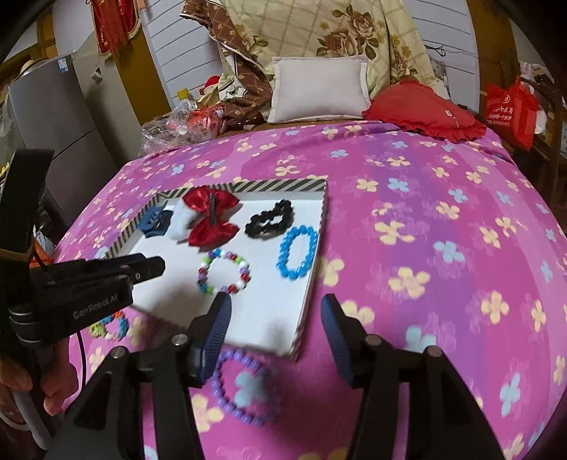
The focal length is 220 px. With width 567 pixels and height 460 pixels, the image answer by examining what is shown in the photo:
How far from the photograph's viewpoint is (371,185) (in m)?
0.309

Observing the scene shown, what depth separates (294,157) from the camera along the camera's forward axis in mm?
426

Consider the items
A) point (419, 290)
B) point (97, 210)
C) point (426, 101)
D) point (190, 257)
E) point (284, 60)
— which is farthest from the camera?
point (284, 60)

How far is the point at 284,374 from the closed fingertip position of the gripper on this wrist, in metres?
0.081

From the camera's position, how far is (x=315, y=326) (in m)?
0.183

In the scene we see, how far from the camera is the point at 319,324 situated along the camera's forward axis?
184 millimetres

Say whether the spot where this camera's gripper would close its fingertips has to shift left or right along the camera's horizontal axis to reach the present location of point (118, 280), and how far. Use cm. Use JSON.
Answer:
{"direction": "left", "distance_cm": 9.2}

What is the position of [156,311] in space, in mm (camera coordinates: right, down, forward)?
(-146, 87, 231)

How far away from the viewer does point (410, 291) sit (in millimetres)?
180

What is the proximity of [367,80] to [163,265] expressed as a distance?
98.3 centimetres

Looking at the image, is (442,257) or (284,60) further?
(284,60)

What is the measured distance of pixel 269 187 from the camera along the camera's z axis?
0.314m

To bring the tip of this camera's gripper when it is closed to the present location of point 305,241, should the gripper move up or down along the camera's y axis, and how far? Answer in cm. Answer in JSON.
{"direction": "up", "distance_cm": 3.8}

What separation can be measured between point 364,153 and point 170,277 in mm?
420

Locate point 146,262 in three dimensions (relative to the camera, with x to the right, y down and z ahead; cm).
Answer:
(-10.8, 1.8, 16.2)

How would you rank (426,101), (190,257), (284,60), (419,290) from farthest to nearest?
(284,60) > (426,101) > (190,257) > (419,290)

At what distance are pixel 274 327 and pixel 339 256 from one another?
104 mm

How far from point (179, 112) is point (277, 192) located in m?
0.912

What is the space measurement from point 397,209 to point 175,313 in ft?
1.032

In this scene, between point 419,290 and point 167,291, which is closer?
point 419,290

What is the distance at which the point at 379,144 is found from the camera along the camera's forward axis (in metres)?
0.410

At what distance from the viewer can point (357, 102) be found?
639mm

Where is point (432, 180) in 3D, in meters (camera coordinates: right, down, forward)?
(0.272, -0.105, 0.286)

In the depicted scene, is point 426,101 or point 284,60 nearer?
point 426,101

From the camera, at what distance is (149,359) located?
0.066 m

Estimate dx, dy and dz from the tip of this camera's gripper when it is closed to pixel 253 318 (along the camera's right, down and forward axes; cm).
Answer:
(-2.0, 3.8, 7.3)

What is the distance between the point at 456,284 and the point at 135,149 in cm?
197.4
